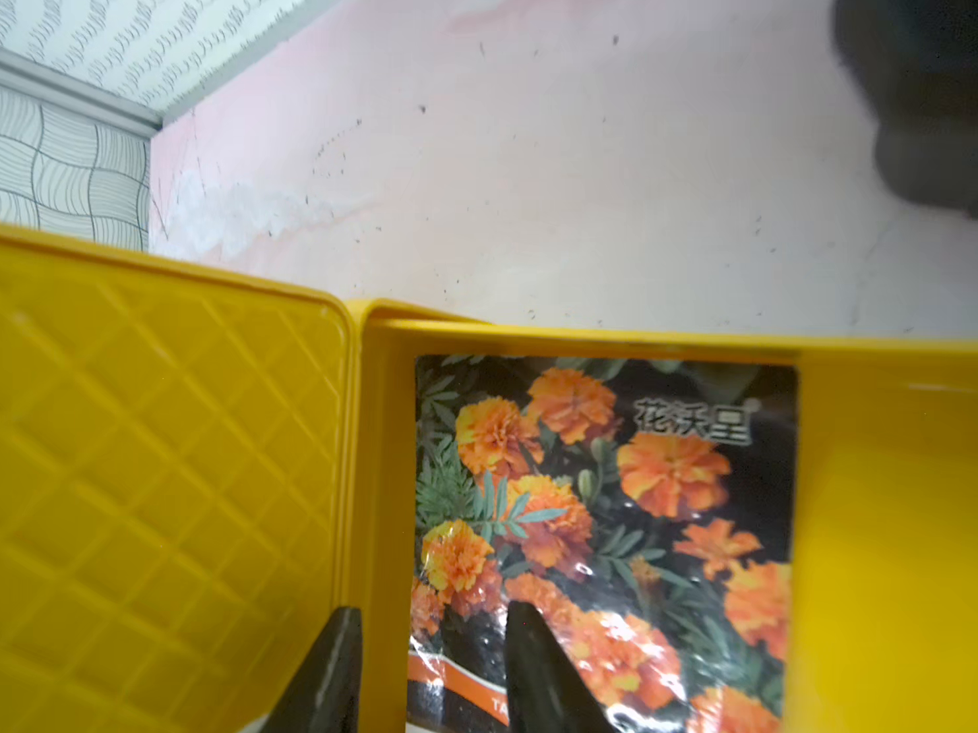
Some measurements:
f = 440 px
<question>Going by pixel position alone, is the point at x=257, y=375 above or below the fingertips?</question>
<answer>above</answer>
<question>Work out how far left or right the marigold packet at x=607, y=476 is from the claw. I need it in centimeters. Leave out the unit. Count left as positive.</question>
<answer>-5.1</answer>
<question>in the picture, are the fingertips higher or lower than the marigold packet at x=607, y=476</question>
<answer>lower</answer>
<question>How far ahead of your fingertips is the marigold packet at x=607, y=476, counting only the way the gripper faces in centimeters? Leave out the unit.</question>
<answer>4.1</answer>
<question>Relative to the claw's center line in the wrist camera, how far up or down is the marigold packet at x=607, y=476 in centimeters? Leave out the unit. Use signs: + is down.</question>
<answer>-0.6</answer>
